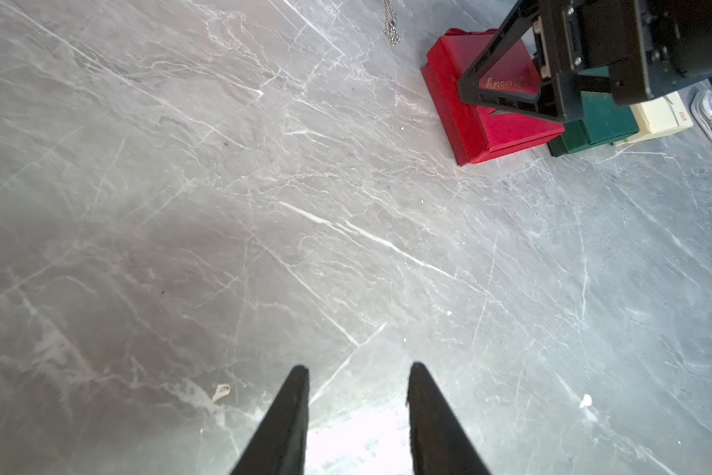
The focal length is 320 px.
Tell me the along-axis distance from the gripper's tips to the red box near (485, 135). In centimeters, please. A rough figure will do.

15 centimeters

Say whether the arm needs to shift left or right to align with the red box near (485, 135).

right

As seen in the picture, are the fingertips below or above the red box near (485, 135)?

below

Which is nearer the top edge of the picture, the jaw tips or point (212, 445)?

the jaw tips

